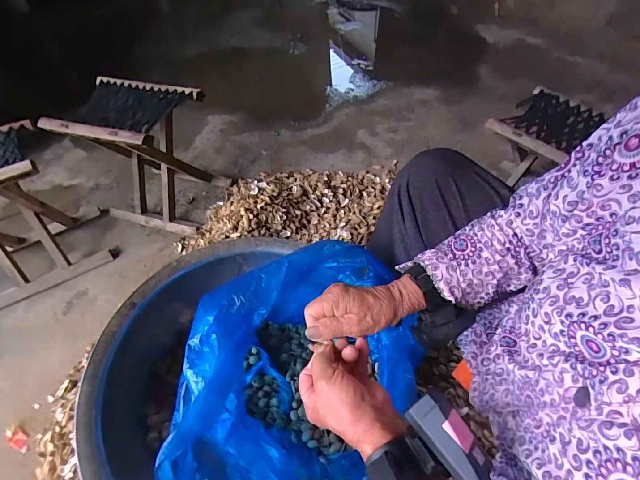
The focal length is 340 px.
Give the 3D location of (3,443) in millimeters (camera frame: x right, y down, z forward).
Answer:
(-618, 398, 656)

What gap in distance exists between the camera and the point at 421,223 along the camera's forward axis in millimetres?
469

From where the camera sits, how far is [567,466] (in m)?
0.239

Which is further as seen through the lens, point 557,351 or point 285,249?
point 285,249

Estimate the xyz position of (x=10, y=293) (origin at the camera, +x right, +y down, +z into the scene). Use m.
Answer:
(-0.780, 0.136, 0.846)

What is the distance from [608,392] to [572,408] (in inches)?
1.44

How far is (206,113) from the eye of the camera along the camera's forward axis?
1.270 meters

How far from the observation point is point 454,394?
620 millimetres

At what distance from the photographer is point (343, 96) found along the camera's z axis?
1.243m

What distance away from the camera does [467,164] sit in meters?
0.445

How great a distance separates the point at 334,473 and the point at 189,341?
26.6 cm

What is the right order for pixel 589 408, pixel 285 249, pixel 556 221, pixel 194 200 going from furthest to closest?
pixel 194 200, pixel 285 249, pixel 556 221, pixel 589 408

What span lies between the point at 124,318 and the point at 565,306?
1.851 feet

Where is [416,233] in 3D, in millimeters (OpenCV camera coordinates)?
(138, -9, 480)

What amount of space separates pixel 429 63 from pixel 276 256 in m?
1.131

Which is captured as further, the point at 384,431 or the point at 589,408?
the point at 384,431

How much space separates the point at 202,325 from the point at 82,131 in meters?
0.624

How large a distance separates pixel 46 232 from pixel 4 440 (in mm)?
475

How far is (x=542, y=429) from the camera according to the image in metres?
0.271

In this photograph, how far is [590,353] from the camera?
0.243m

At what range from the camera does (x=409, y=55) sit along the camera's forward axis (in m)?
1.231

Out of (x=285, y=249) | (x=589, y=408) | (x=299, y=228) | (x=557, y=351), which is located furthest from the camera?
(x=299, y=228)

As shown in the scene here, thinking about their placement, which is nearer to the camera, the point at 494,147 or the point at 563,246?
the point at 563,246
